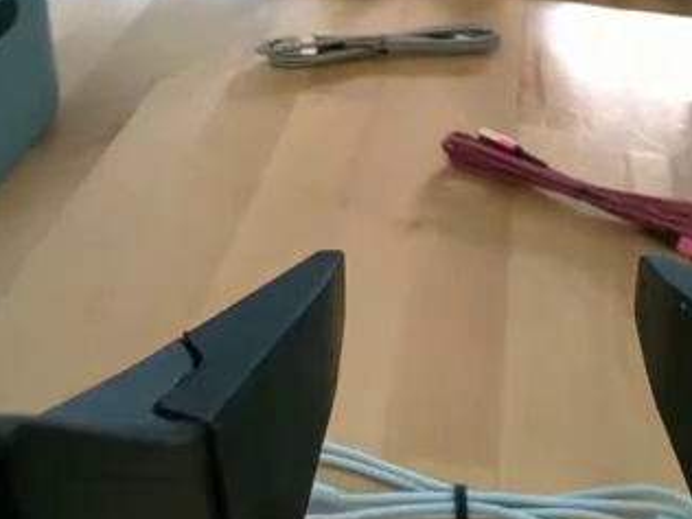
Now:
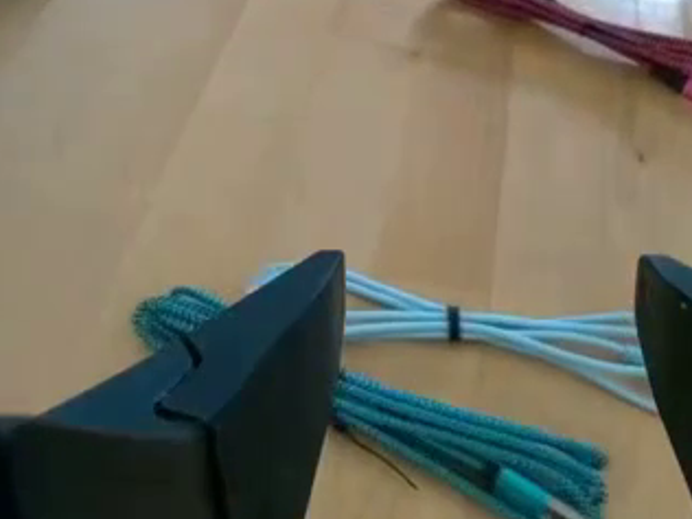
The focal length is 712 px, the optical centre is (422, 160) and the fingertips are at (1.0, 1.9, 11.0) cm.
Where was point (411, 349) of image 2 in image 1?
out of view
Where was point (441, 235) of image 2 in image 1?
[446, 409]
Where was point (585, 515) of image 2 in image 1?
out of view
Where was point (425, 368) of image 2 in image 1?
out of view
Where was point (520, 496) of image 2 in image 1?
out of view
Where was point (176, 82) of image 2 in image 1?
[193, 261]
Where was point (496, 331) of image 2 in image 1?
[502, 511]
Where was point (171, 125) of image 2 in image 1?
[189, 305]
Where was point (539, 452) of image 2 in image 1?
out of view
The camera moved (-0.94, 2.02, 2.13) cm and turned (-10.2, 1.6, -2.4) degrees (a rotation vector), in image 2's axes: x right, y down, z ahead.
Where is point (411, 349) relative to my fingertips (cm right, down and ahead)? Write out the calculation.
Match in image 1: out of view, so can't triangulate
Depth by eye ≈ 26.5 cm
Right of the camera = (x - centre x) * depth / focal length = (411 - 422) * 26.5 / 712 = -0.4 cm
Down from the camera = (y - centre y) * depth / focal length = (349 - 160) * 26.5 / 712 = 7.0 cm
Offset = (right, down, depth) - fingertips = (-0.4, 7.0, 26.5) - (1.0, 1.9, 11.0) = (-1.4, 5.1, 15.5) cm
Between the fingers? no
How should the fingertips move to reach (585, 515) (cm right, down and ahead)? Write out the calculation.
Match in image 1: out of view, so can't triangulate
Depth by eye ≈ 22.8 cm
Right of the camera ≈ 5.3 cm
Down from the camera ≈ 11.5 cm
Offset = (right, down, depth) - fingertips = (5.3, 11.5, 22.8) - (1.0, 1.9, 11.0) = (4.3, 9.6, 11.8) cm
Between the fingers? no
